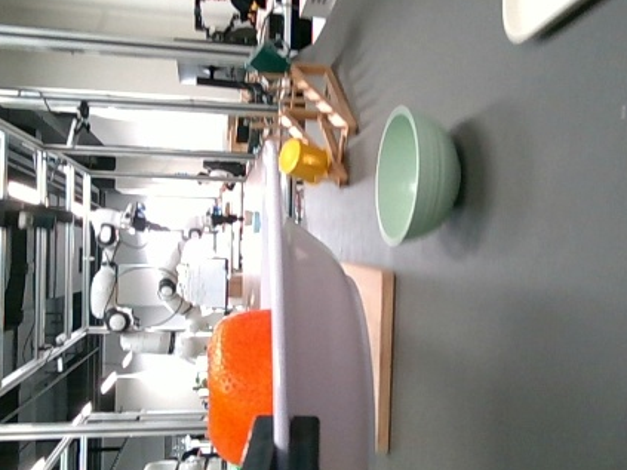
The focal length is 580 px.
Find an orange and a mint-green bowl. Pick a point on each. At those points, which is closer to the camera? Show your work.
Orange: pixel (240, 346), depth ≈ 20.8 cm
Mint-green bowl: pixel (418, 163), depth ≈ 51.0 cm
Depths: 20.8 < 51.0
Closer to the camera: orange
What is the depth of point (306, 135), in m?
1.143
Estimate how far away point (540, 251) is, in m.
0.412
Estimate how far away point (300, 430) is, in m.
0.150
